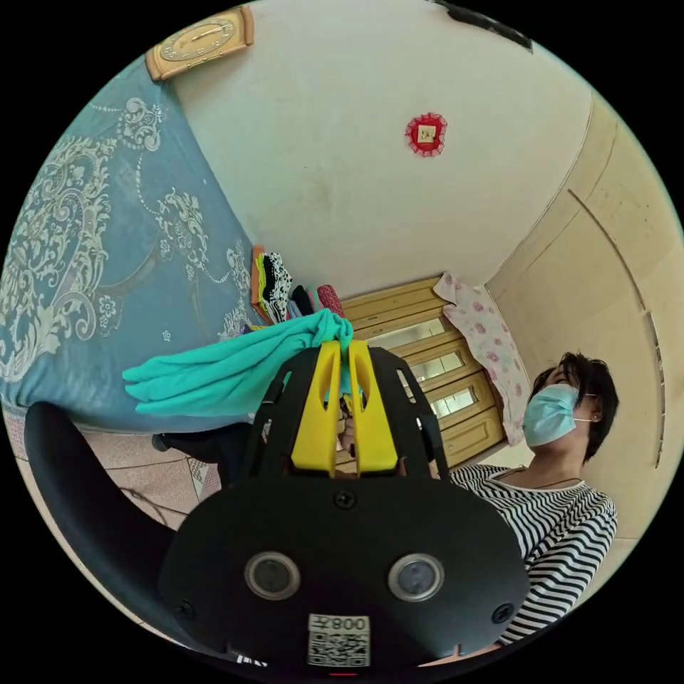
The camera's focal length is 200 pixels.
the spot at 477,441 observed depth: 6 feet
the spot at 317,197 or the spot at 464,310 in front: the spot at 317,197
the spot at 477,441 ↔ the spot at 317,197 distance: 10 feet
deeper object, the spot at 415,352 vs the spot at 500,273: the spot at 500,273
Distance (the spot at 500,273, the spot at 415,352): 9 feet
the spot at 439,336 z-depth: 8 feet
